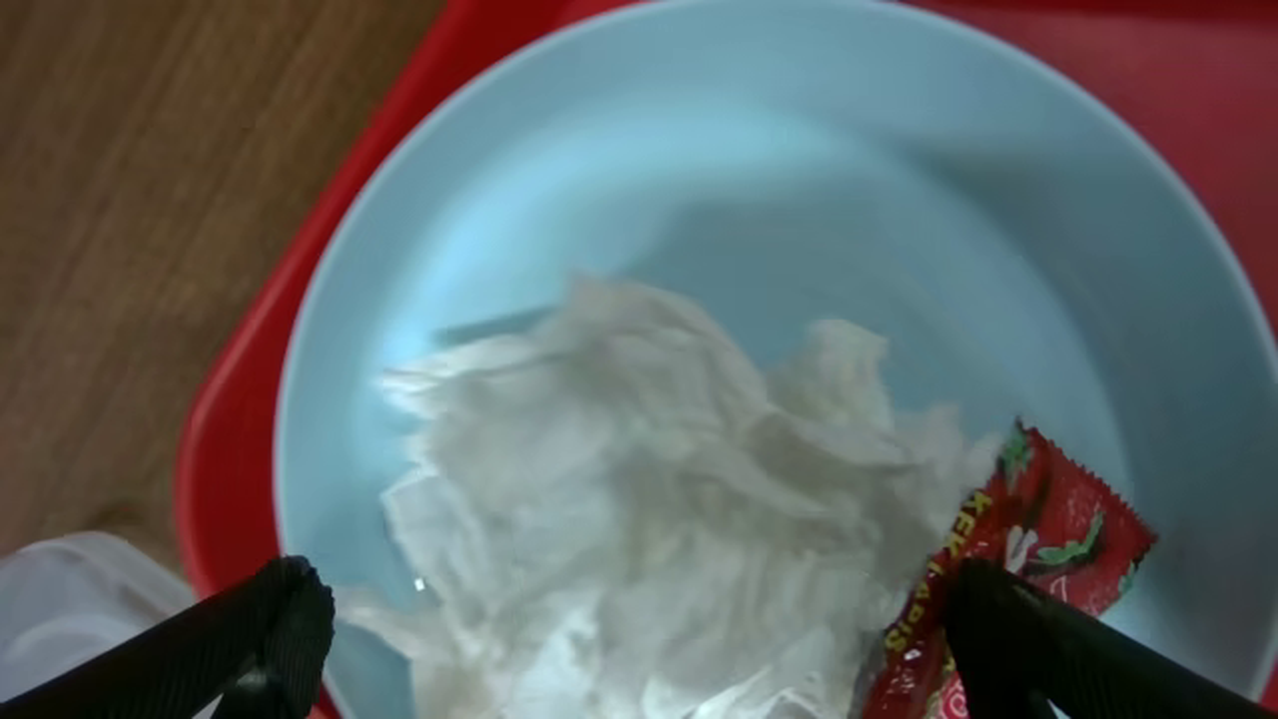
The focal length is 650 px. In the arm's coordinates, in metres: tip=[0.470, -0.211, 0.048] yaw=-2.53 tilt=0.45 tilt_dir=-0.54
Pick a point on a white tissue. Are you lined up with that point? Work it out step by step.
White tissue: pixel (671, 512)
Where the gripper would land: (666, 529)
Offset right in the image ≈ 0.001 m
Offset up in the image ≈ 0.003 m
Image right, in the arm's axes = (cos(yaw), sin(yaw)) = (cos(-2.53), sin(-2.53)) = (-0.819, -0.574)
Image up, in the arm's axes = (-sin(yaw), cos(yaw)) = (0.574, -0.819)
Move = offset right × image right + offset up × image up = 0.001 × (-0.819, -0.574) + 0.003 × (0.574, -0.819) = (0.001, -0.003) m
New position = tip + move = (0.470, -0.211) + (0.001, -0.003) = (0.471, -0.214) m
Distance to move = √(0.001² + (-0.003)²) = 0.003 m
Lined up (within 0.02 m)? 0.003 < 0.02, so yes
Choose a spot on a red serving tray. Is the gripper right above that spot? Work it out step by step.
Red serving tray: pixel (1173, 58)
Where the gripper would land: (666, 529)
Offset right in the image ≈ 0.094 m
Offset up in the image ≈ 0.092 m
Image right, in the arm's axes = (cos(yaw), sin(yaw)) = (cos(-2.53), sin(-2.53)) = (-0.819, -0.574)
Image up, in the arm's axes = (-sin(yaw), cos(yaw)) = (0.574, -0.819)
Move = offset right × image right + offset up × image up = 0.094 × (-0.819, -0.574) + 0.092 × (0.574, -0.819) = (-0.024, -0.129) m
New position = tip + move = (0.470, -0.211) + (-0.024, -0.129) = (0.446, -0.340) m
Distance to move = √((-0.024)² + (-0.129)²) = 0.131 m
Lined up (within 0.02 m)? 0.131 ≥ 0.02, so no
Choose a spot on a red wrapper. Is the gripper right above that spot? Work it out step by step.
Red wrapper: pixel (1045, 522)
Where the gripper would land: (666, 529)
Offset right in the image ≈ 0.063 m
Offset up in the image ≈ 0.008 m
Image right, in the arm's axes = (cos(yaw), sin(yaw)) = (cos(-2.53), sin(-2.53)) = (-0.819, -0.574)
Image up, in the arm's axes = (-sin(yaw), cos(yaw)) = (0.574, -0.819)
Move = offset right × image right + offset up × image up = 0.063 × (-0.819, -0.574) + 0.008 × (0.574, -0.819) = (-0.047, -0.043) m
New position = tip + move = (0.470, -0.211) + (-0.047, -0.043) = (0.423, -0.254) m
Distance to move = √((-0.047)² + (-0.043)²) = 0.064 m
Lined up (within 0.02 m)? 0.064 ≥ 0.02, so no
